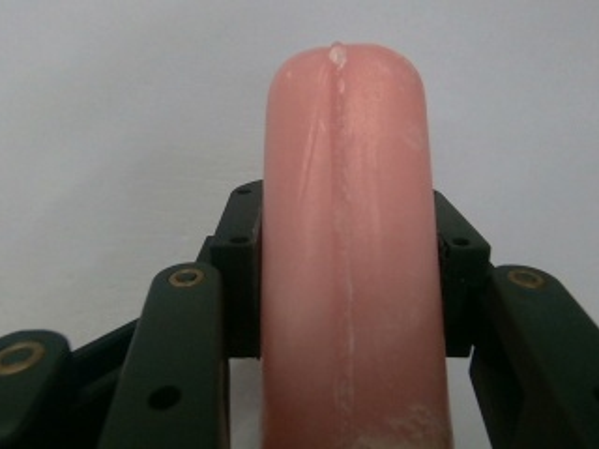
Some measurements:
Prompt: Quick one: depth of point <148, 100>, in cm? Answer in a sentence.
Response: Point <148, 100> has a depth from the camera of 13.4 centimetres.

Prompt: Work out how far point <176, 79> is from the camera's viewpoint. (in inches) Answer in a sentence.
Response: Point <176, 79> sits 5.4 inches from the camera.

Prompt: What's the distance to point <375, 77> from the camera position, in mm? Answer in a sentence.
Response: Point <375, 77> lies at roughly 82 millimetres from the camera.

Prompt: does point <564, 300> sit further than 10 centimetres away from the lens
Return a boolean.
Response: False

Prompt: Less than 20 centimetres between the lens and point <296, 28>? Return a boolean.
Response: True

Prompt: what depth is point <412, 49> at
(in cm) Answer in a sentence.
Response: Seen from the camera, point <412, 49> lies at a depth of 14.4 centimetres.

